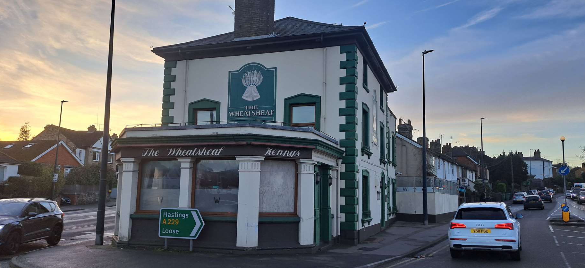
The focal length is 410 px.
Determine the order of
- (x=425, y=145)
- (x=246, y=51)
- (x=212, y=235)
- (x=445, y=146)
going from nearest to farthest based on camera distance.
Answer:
(x=212, y=235) < (x=246, y=51) < (x=425, y=145) < (x=445, y=146)

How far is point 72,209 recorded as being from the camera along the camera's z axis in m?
35.8

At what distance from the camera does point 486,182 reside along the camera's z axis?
224ft

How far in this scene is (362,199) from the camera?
17.4 metres

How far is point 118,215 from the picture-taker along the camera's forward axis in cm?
1438

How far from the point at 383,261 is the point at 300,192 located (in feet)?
10.6

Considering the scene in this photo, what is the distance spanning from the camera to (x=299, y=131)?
1315 centimetres

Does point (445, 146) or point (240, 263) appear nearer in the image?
point (240, 263)

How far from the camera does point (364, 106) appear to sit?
1776 cm

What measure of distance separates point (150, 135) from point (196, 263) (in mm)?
4730

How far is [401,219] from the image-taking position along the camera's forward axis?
2768cm

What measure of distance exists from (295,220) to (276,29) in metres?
9.24

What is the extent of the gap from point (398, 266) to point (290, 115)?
7.32 m

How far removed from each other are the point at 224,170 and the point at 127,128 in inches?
142

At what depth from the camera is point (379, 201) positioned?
20.8 m

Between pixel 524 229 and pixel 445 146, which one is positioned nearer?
pixel 524 229

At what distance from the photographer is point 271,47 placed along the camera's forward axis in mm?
16960

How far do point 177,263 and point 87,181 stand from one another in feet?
127

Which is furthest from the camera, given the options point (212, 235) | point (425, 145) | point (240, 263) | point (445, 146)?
point (445, 146)

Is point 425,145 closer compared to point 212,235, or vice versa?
point 212,235

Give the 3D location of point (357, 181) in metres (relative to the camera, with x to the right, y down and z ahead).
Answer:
(2.51, 1.86, 16.06)

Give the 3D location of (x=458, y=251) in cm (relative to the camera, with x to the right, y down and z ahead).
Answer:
(507, 358, 1260)

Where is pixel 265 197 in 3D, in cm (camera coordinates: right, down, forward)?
(-83, 198, 1289)
